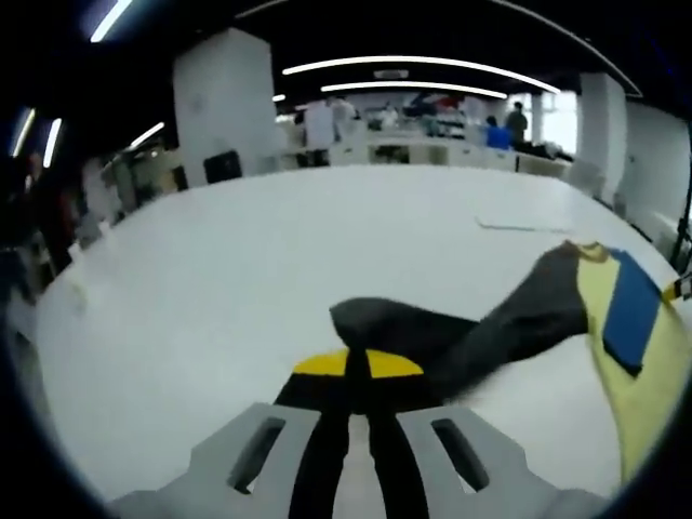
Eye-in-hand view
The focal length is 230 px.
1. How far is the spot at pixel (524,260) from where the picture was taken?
roughly 0.277 m
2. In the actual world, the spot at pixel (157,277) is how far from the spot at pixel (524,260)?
roughly 0.634 m
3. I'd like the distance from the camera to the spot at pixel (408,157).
roughly 4.672 m
